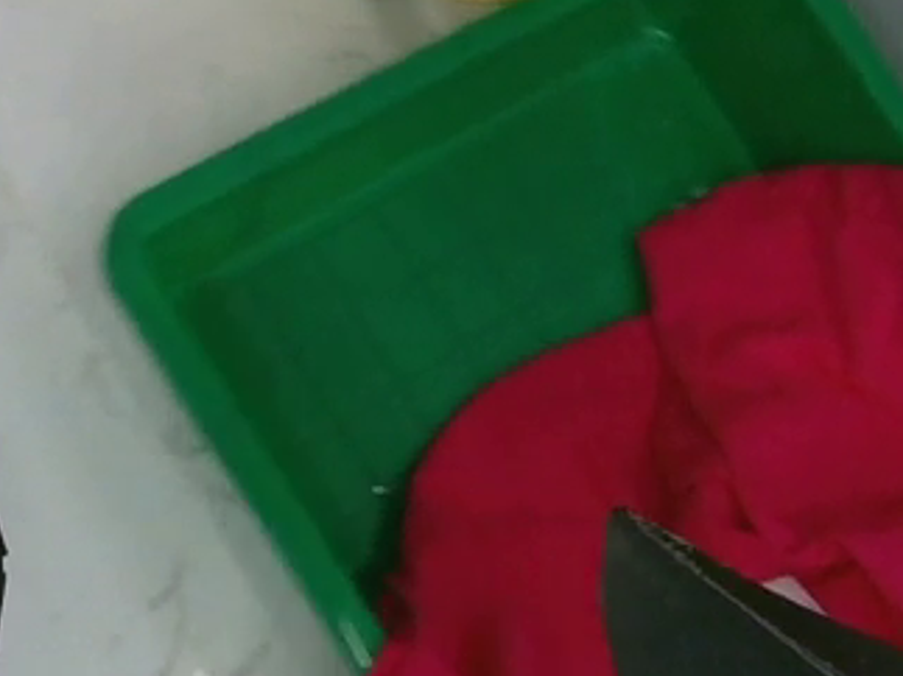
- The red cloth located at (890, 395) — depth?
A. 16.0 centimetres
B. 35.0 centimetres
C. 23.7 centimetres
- B
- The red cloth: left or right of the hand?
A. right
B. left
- A
